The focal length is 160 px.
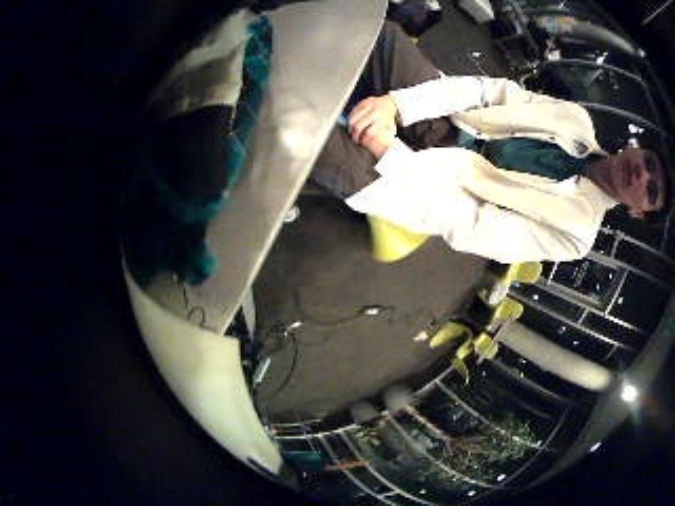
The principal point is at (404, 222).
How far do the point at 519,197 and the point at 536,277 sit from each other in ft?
8.424

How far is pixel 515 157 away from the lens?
312mm

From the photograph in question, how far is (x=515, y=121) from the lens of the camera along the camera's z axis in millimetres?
302

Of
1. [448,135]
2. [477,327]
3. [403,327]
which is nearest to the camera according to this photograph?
[448,135]

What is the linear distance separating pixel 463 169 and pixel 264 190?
0.371 metres

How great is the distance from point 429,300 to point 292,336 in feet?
4.386

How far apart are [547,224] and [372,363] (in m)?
2.045

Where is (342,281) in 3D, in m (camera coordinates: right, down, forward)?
(-0.412, 0.388, 0.971)

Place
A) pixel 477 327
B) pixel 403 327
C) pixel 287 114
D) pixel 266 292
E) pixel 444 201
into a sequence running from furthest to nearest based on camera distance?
pixel 477 327, pixel 403 327, pixel 266 292, pixel 444 201, pixel 287 114

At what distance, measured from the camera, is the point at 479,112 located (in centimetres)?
33.8

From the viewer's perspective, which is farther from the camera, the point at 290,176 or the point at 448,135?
the point at 448,135

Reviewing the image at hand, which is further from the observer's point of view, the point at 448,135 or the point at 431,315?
the point at 431,315

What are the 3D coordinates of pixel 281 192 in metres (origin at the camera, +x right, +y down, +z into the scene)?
(-0.102, -0.025, 0.109)

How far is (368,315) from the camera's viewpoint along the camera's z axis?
1.167 metres

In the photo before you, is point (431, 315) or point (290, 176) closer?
point (290, 176)

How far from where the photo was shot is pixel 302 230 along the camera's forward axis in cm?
76.4

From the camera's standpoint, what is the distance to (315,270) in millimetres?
849

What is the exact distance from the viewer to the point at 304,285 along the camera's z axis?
0.824m

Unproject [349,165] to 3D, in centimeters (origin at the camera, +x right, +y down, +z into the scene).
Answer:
(-11.2, -11.5, 29.6)

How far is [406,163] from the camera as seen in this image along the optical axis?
0.321 m

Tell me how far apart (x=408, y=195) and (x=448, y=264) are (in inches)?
57.44

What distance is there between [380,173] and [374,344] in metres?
1.658

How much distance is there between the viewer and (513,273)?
207.1cm
